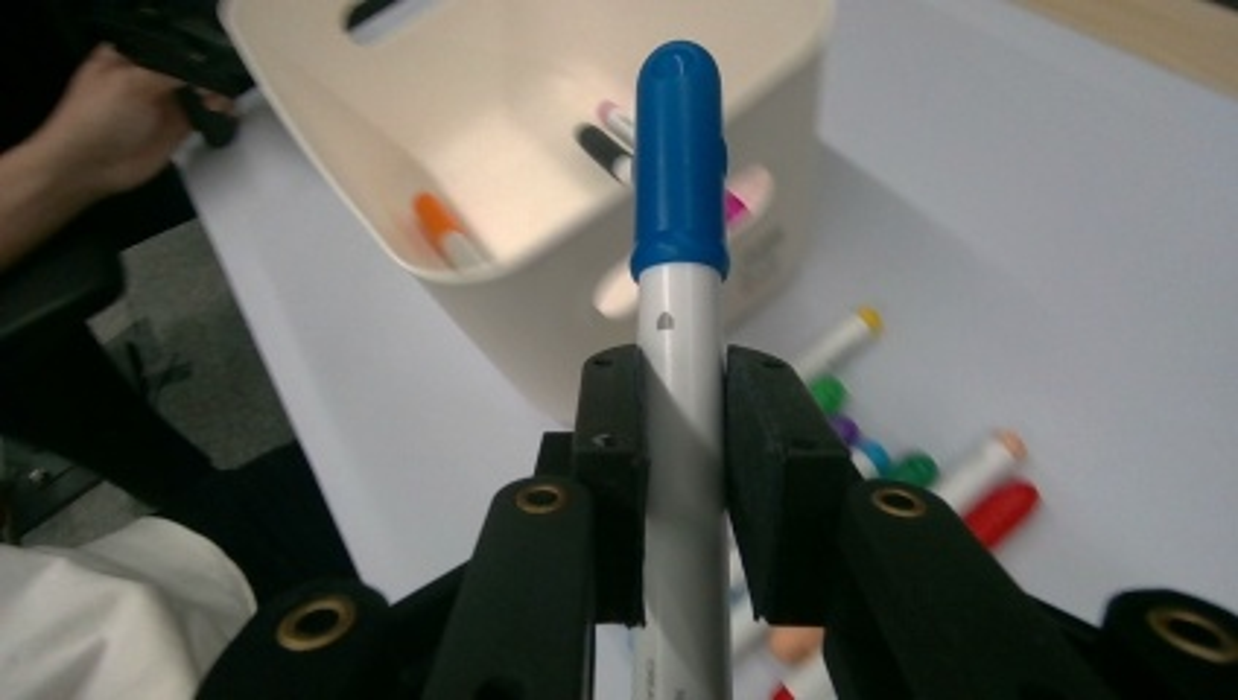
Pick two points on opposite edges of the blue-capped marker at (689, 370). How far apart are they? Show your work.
Actual size: about 1.2 cm
Edges: (647, 370), (723, 370)
Apparent size = 723 - 647 = 76 px
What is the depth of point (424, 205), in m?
0.395
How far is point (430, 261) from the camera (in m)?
0.361
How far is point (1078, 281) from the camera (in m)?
0.303
